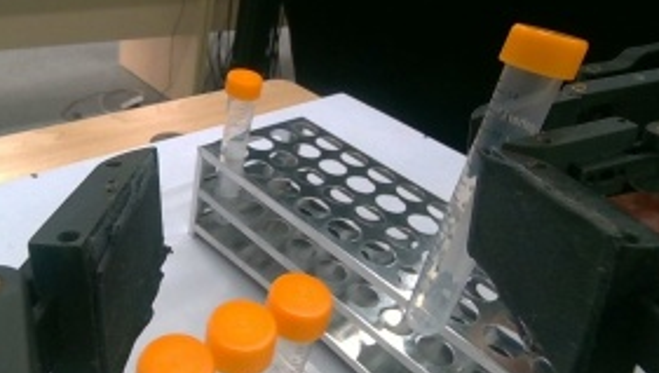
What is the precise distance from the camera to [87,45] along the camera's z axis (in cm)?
239.3

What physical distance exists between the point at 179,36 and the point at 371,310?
171.0cm

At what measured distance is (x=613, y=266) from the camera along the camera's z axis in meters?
0.07

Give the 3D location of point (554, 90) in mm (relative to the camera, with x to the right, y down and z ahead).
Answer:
(64, -28, 153)

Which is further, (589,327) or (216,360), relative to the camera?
(216,360)

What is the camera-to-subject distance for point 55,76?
2.06 metres

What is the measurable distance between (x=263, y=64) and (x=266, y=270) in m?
1.37

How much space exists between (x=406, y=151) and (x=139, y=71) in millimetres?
1919

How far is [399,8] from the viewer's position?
127.1cm

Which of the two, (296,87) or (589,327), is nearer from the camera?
(589,327)

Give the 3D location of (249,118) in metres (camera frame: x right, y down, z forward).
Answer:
(-0.049, -0.041, 0.304)

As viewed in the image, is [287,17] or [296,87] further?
[287,17]

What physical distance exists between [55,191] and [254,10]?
4.109 ft

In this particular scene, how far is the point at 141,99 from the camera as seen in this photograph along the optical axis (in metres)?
2.02

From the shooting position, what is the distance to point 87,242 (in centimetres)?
6.7

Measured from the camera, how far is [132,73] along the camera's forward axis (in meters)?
2.24

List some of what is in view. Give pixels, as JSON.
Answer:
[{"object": "large clear rack", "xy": [331, 212]}]

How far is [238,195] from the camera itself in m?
0.32
